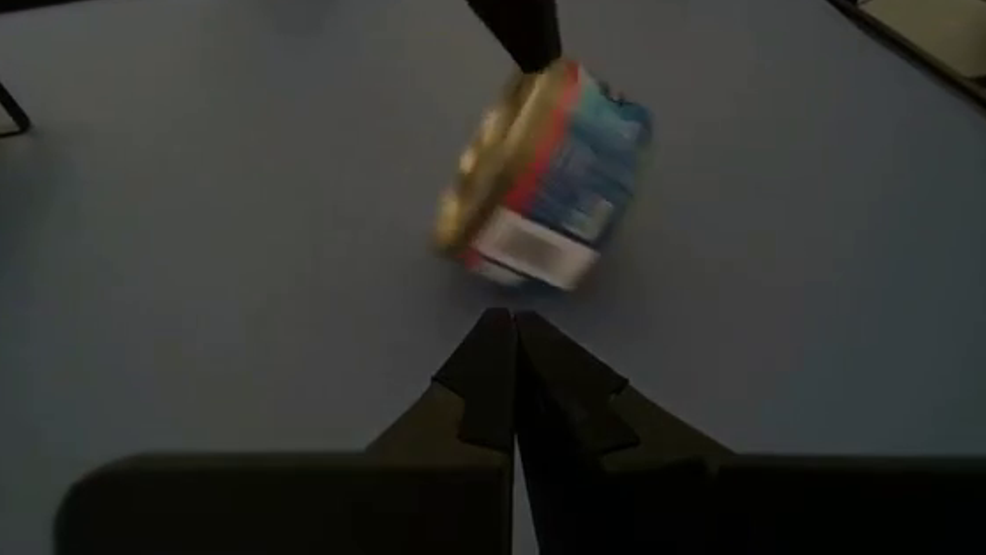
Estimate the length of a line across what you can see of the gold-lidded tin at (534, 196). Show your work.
True size ≈ 7.2 cm
Edge pixels: (490, 276), (598, 82)
Size in the image = √((598 - 490)² + (276 - 82)²) = 222 px
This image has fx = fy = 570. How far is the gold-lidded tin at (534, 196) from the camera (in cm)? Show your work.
Distance = focal length × true size / size in the image = 570 × 7.2 / 222 = 18.5 cm
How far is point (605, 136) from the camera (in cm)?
17.6
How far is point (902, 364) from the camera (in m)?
0.192
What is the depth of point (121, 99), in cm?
36.7
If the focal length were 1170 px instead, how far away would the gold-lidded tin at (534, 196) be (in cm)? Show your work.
Distance = focal length × true size / size in the image = 1170 × 7.2 / 222 = 37.9 cm
